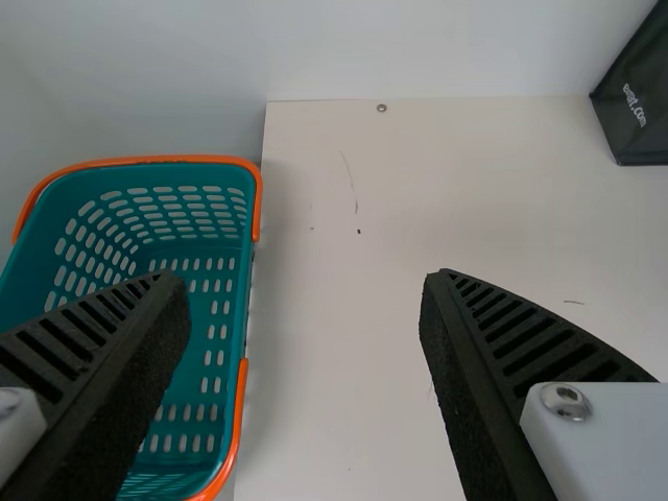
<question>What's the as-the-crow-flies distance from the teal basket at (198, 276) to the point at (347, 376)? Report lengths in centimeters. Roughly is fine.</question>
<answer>27 cm.</answer>
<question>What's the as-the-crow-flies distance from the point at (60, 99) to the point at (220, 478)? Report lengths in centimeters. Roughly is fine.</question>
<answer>58 cm.</answer>
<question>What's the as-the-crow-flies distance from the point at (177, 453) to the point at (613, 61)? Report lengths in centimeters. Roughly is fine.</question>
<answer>75 cm.</answer>
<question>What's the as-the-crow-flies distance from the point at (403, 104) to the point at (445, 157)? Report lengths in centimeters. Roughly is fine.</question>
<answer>11 cm.</answer>
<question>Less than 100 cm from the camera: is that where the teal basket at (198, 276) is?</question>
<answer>Yep.</answer>
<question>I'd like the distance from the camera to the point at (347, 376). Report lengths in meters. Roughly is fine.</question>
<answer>0.42 m.</answer>
